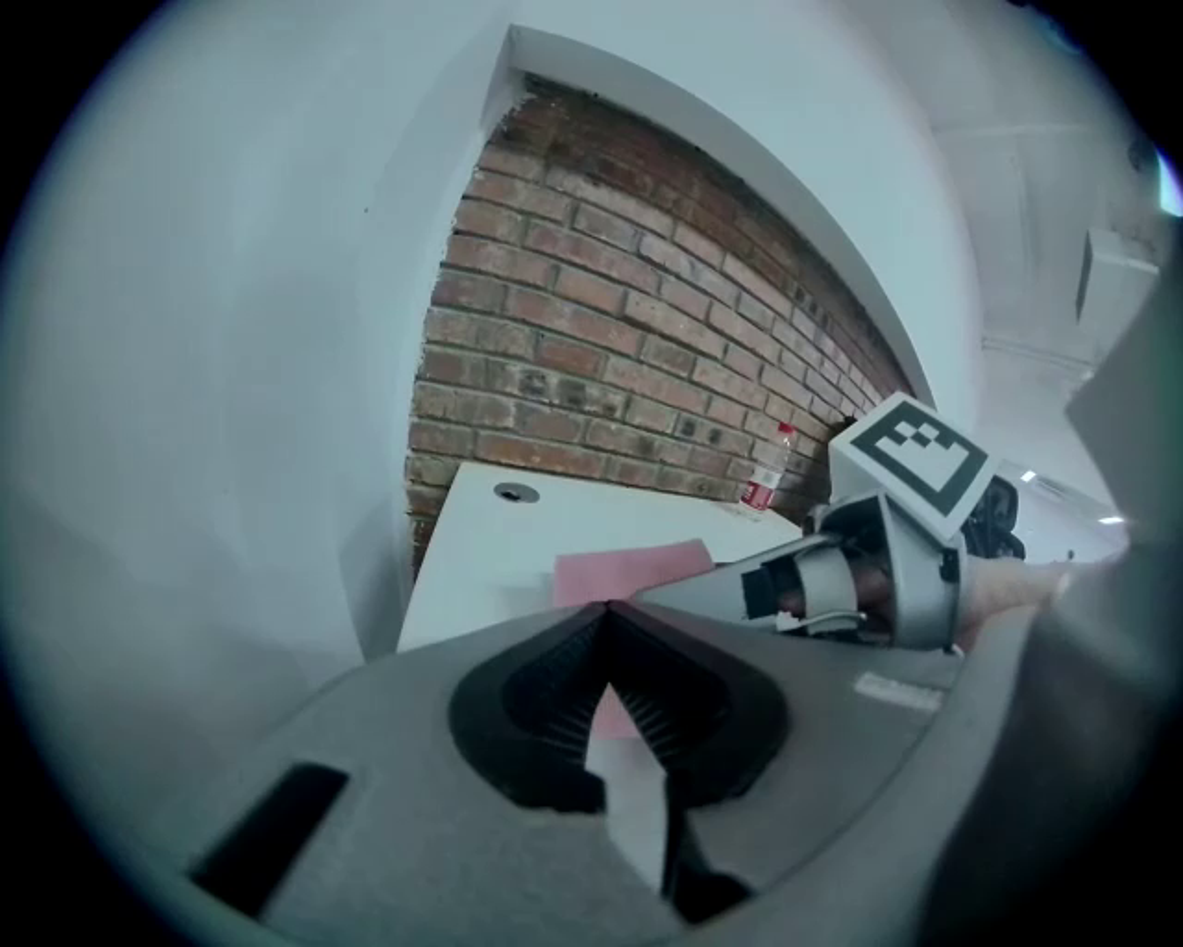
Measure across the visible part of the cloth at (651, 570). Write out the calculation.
Physical size ≈ 9.0 cm
Edge pixels: (554, 582), (710, 563)
Size in the image = √((710 − 554)² + (582 − 563)²) = 157 px
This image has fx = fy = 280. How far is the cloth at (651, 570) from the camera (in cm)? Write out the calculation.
Distance from the camera = focal length × physical size / size in the image = 280 × 9.0 / 157 = 16.1 cm
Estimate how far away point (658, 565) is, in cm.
15.2
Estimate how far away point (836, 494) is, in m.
0.124
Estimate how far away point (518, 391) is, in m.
0.443
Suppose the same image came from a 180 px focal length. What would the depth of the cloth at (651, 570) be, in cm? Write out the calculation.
Distance from the camera = focal length × physical size / size in the image = 180 × 9.0 / 157 = 10.3 cm
